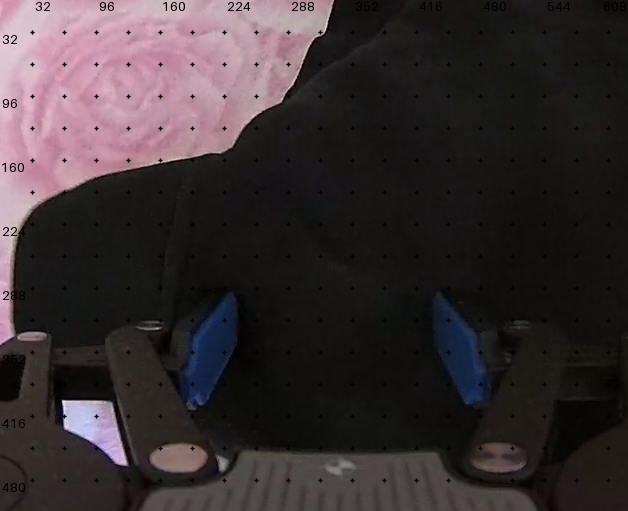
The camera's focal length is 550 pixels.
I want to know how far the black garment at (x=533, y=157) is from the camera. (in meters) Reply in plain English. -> In this image, the depth of the black garment at (x=533, y=157) is roughly 0.167 m.
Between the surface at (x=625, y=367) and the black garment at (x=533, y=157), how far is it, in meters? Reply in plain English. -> Going straight from the black garment at (x=533, y=157) to the surface at (x=625, y=367) covers 0.102 m.
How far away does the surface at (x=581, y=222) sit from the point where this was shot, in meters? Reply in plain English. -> In camera coordinates, the surface at (x=581, y=222) has a depth of 0.163 m.
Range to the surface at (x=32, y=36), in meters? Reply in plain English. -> The surface at (x=32, y=36) has a depth from the camera of 0.272 m.
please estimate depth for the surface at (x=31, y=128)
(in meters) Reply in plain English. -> Along the camera's viewing axis, the surface at (x=31, y=128) is 0.253 m out.
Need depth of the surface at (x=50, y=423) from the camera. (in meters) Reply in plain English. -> From the viewpoint of this photo, the surface at (x=50, y=423) is 0.069 m away.
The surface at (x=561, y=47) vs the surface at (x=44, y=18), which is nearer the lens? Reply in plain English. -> From the camera's viewpoint, the closer of the surface at (x=561, y=47) and the surface at (x=44, y=18) is the surface at (x=561, y=47).
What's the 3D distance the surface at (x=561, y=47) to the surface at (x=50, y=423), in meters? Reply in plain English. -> The distance separating the surface at (x=561, y=47) and the surface at (x=50, y=423) is roughly 0.188 m.
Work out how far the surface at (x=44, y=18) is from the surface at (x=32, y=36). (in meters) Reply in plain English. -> The straight-line distance between the surface at (x=44, y=18) and the surface at (x=32, y=36) is 0.013 m.
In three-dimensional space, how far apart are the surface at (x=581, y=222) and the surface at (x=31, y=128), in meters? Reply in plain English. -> The actual distance between the surface at (x=581, y=222) and the surface at (x=31, y=128) is close to 0.257 m.
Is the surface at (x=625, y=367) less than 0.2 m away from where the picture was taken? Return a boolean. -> true
